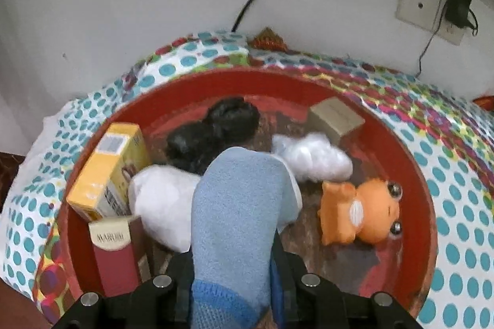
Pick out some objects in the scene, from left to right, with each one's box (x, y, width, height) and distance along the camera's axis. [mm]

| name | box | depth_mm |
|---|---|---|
| yellow cardboard box | [67, 122, 83, 100] | 154 |
| white plastic bag bundle | [128, 165, 73, 88] | 158 |
| black sock bundle | [165, 97, 94, 79] | 208 |
| white plastic bag bundle | [271, 133, 82, 49] | 196 |
| small brown box | [306, 97, 59, 49] | 219 |
| orange rubber toy | [318, 179, 84, 66] | 162 |

